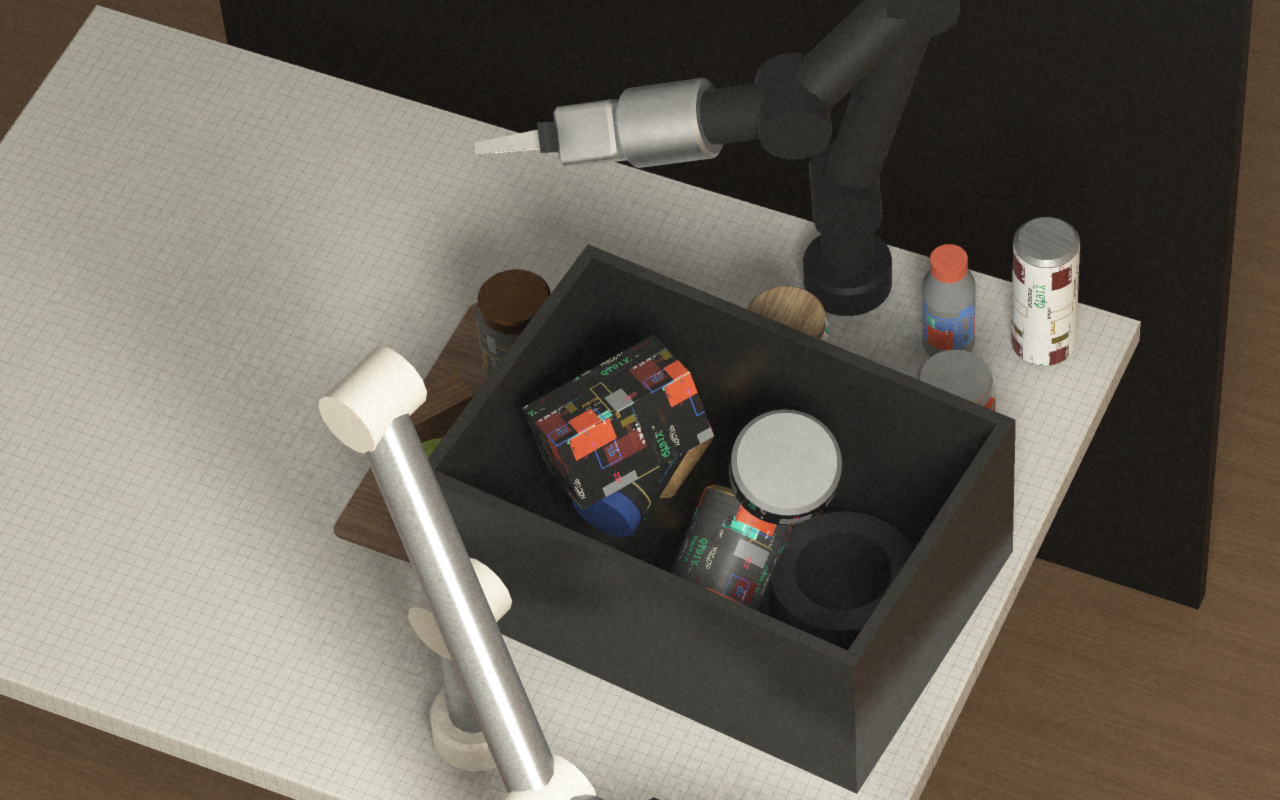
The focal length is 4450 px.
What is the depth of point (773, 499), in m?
3.393
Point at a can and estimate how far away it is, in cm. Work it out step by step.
Pixel: (785, 467)
Edges: (767, 521), (803, 413)
Size in pixels = sqrt((803 - 767)^2 + (521 - 413)^2) = 114 px
Actual size: about 8.9 cm
Depth = focal length * actual size / size in pixels = 4450 * 8.9 / 114 = 347.4 cm
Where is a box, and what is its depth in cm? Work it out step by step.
Pixel: (618, 421)
Edges: (545, 462), (692, 380)
Size in pixels = sqrt((692 - 545)^2 + (462 - 380)^2) = 168 px
Actual size: about 13.2 cm
Depth = focal length * actual size / size in pixels = 4450 * 13.2 / 168 = 349.6 cm
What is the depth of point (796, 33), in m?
3.911
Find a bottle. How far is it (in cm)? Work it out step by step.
Pixel: (948, 302)
Edges: (922, 300), (974, 300)
Size in pixels = 974 - 922 = 52 px
Actual size: about 4.2 cm
Depth = focal length * actual size / size in pixels = 4450 * 4.2 / 52 = 359.4 cm
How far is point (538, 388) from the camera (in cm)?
352.7
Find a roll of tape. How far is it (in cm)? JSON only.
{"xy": [828, 552], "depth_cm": 351.2}
